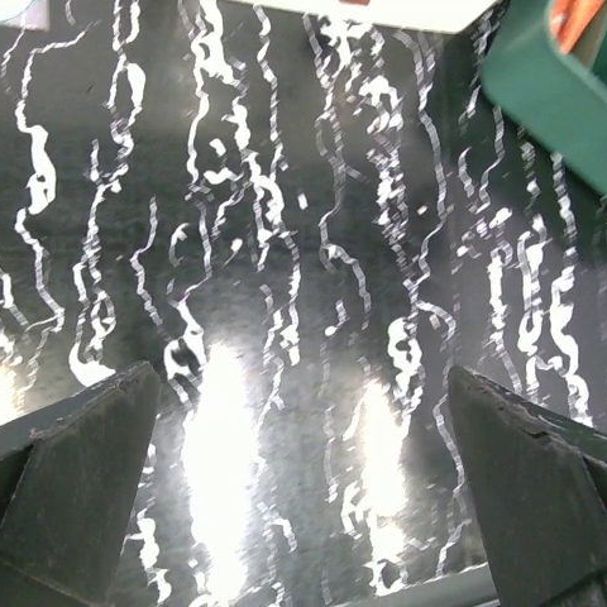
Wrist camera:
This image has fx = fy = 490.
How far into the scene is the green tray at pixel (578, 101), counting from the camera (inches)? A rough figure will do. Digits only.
15
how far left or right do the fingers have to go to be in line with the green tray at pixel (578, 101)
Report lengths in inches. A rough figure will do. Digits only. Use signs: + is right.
8
